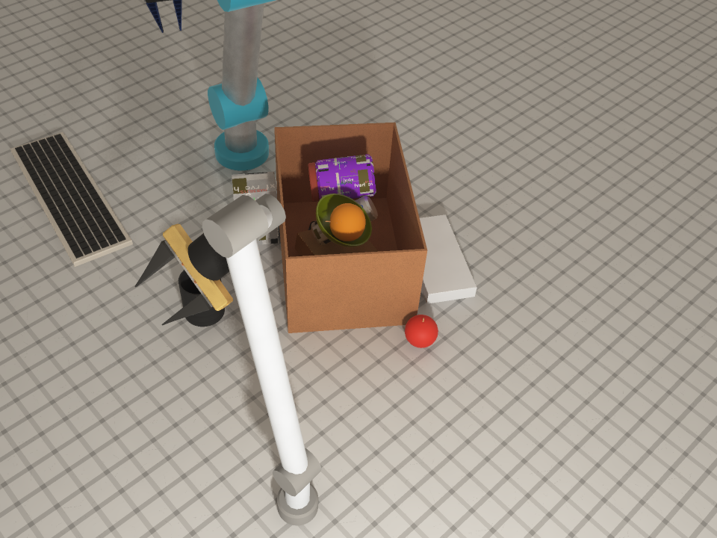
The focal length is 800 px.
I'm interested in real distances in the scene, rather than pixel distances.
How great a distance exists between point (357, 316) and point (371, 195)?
25.5cm

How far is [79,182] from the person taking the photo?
183.7 cm

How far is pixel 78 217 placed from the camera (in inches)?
69.39

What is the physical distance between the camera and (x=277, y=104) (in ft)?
6.875

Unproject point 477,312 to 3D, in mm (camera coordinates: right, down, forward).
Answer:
(248, 91, 1654)

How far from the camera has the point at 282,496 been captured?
4.347 ft

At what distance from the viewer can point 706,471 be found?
4.696ft

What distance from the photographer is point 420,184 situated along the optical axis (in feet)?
6.276

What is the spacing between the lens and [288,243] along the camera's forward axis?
69.21 inches

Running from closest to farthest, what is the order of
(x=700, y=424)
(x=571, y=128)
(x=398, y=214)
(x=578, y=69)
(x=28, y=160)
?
(x=700, y=424) → (x=398, y=214) → (x=28, y=160) → (x=571, y=128) → (x=578, y=69)

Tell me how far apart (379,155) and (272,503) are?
79.8 cm

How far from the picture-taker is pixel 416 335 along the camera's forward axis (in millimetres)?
1546

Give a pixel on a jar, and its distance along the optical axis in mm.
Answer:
[343, 177], 1607 mm

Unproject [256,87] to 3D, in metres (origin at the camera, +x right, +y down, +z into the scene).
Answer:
(-0.232, -0.414, 1.810)

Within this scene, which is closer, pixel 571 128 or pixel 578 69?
pixel 571 128

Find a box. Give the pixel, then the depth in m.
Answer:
[444,264], 1.699 m

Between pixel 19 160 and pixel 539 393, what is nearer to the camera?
pixel 539 393

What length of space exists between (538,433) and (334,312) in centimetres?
44.9

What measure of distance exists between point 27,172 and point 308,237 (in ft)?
2.317
